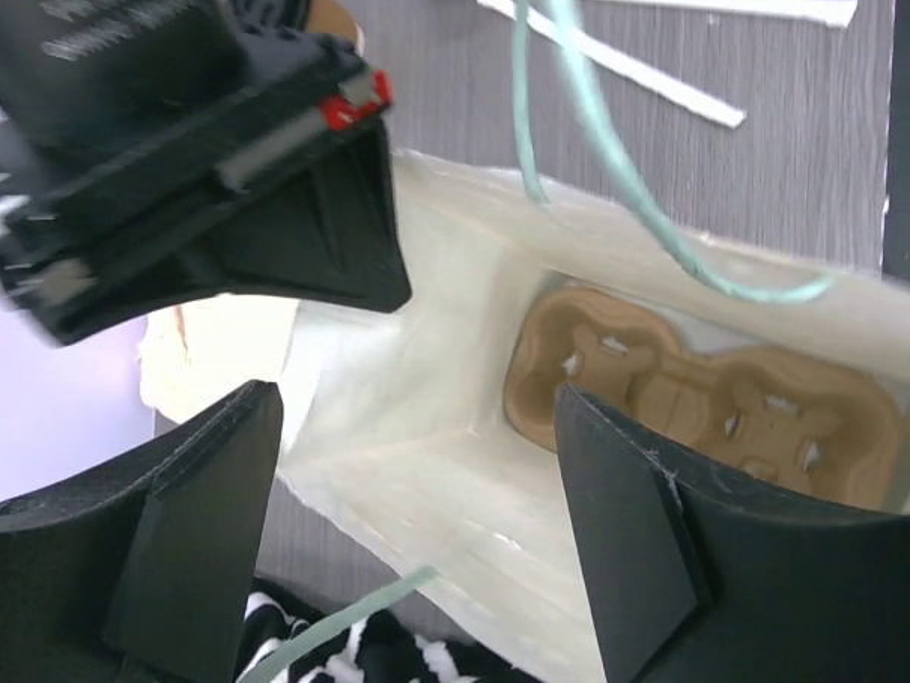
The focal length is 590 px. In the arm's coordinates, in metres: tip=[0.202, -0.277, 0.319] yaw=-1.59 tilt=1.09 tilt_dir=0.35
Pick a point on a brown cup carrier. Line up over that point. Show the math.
Brown cup carrier: pixel (811, 426)
Going straight down, the gripper lands at: (653, 387)
Offset right in the picture ≈ 0.081 m
Offset up in the picture ≈ -0.021 m
Picture right, in the arm's axes = (cos(yaw), sin(yaw)) = (cos(-1.59), sin(-1.59)) = (-0.019, -1.000)
Picture up, in the arm's axes = (-sin(yaw), cos(yaw)) = (1.000, -0.019)
Move = offset right × picture right + offset up × picture up = 0.081 × (-0.019, -1.000) + (-0.021) × (1.000, -0.019) = (-0.023, -0.081) m
Target = tip + move = (0.202, -0.277) + (-0.023, -0.081) = (0.179, -0.358) m
Length of the move = √((-0.023)² + (-0.081)²) = 0.084 m
Lined up already (within 0.02 m)? 0.084 ≥ 0.02, so no
